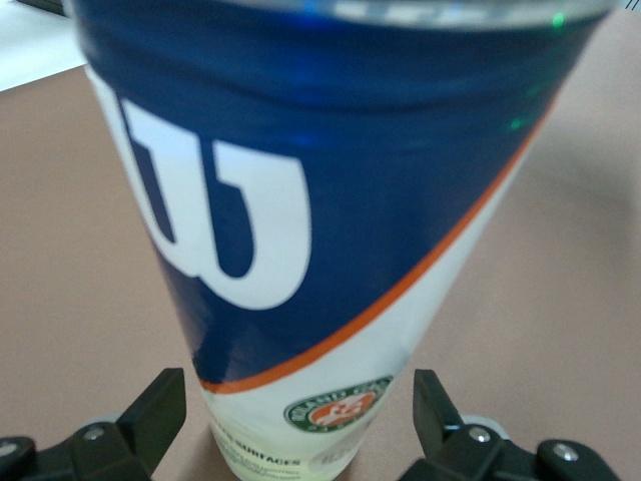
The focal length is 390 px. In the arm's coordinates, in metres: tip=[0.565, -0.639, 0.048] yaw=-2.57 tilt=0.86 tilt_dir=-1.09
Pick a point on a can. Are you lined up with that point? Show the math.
Can: pixel (300, 230)
Going straight down, the gripper lands at: (299, 391)
Error right in the image ≈ -0.005 m
Error up in the image ≈ -0.011 m, ignoring height (the point only appears above the landing spot because of the viewpoint)
Image right, in the arm's axes = (cos(yaw), sin(yaw)) = (cos(-2.57), sin(-2.57)) = (-0.841, -0.541)
Image up, in the arm's axes = (-sin(yaw), cos(yaw)) = (0.541, -0.841)
Move = error right × image right + error up × image up = -0.005 × (-0.841, -0.541) + (-0.011) × (0.541, -0.841) = (-0.002, 0.012) m
Target = tip + move = (0.565, -0.639) + (-0.002, 0.012) = (0.563, -0.627) m
Length of the move = √((-0.002)² + 0.012²) = 0.012 m
Lined up (within 0.02 m)? 0.012 < 0.02, so yes
